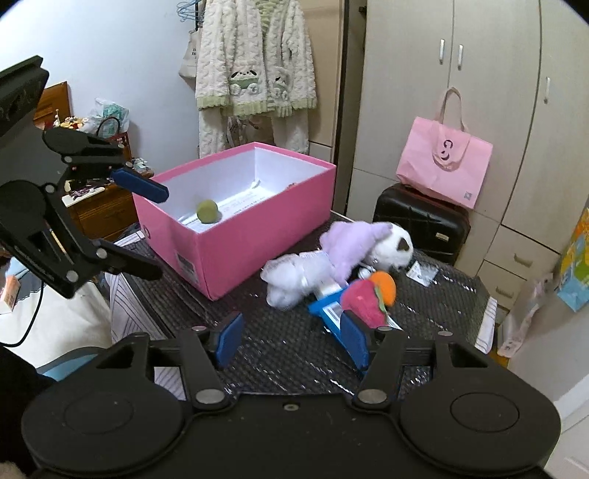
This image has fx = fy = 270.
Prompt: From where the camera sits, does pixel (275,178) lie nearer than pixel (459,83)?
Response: yes

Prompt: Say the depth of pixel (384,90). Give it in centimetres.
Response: about 89.9 centimetres

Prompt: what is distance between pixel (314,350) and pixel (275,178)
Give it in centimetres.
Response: about 38.5 centimetres

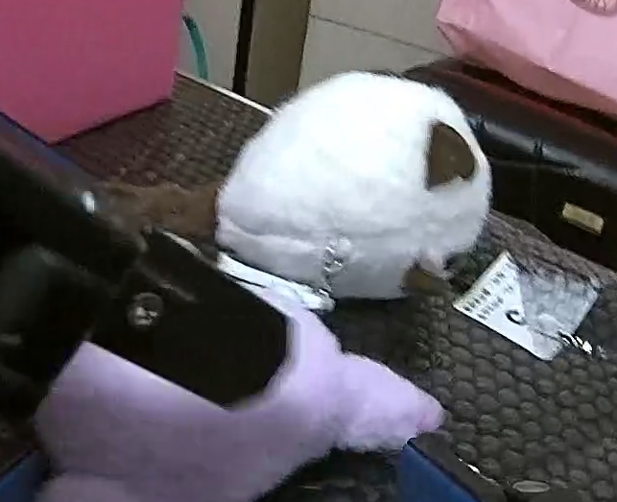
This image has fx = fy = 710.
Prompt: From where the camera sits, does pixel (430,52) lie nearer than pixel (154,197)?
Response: no

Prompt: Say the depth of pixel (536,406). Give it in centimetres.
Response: about 21.0 centimetres

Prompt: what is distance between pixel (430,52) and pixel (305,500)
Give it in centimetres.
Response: about 90.5 centimetres

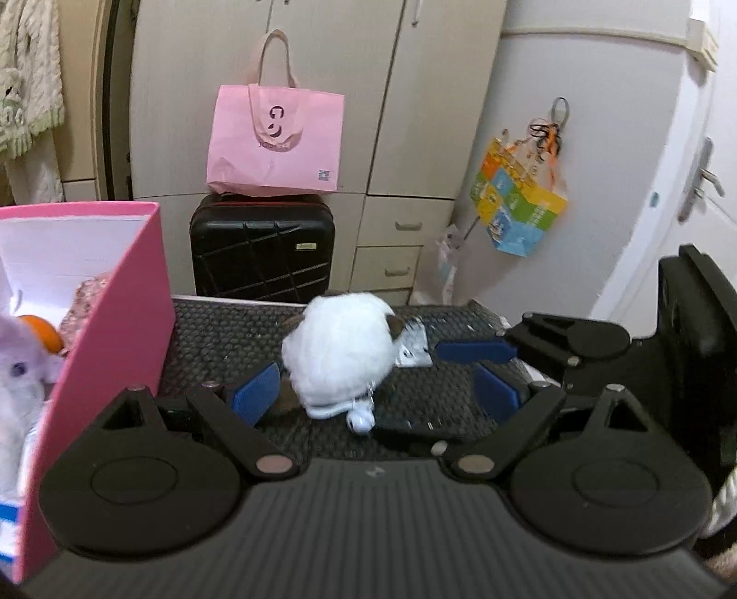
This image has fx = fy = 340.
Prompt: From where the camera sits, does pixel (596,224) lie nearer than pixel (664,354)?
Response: no

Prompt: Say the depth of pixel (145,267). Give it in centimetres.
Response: about 18.4 centimetres

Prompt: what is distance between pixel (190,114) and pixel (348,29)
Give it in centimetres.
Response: about 46.0 centimetres

